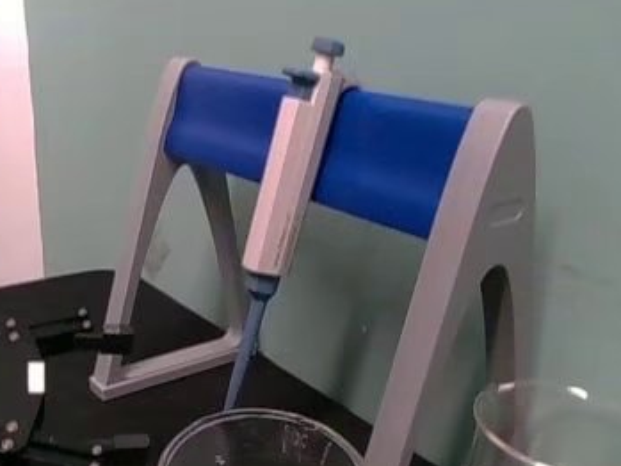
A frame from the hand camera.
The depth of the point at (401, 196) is 38 cm.
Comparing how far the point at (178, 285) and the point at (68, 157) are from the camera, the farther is the point at (68, 157).
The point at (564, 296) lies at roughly 44 cm from the camera.
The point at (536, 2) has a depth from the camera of 42 cm.
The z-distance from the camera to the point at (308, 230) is 60 cm.
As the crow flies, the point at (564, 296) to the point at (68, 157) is 72 cm.
